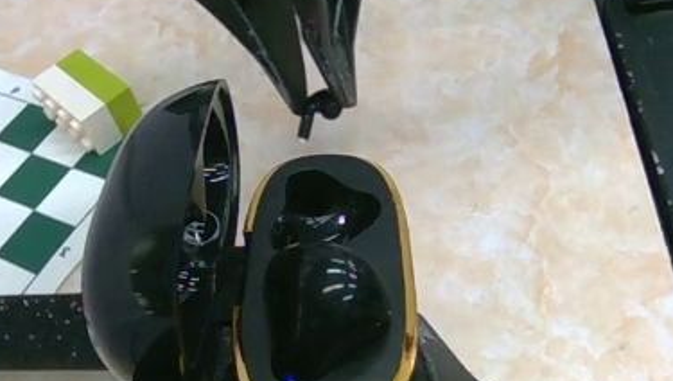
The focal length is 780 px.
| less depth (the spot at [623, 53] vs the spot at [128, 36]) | the spot at [623, 53] |
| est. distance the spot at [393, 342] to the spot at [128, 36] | 528 millimetres |
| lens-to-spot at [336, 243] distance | 97 millimetres |
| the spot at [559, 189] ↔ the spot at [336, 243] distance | 350 millimetres |
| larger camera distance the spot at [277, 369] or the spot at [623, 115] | the spot at [623, 115] |
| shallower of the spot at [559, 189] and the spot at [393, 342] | the spot at [393, 342] |
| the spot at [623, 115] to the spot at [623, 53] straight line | 52 millimetres |
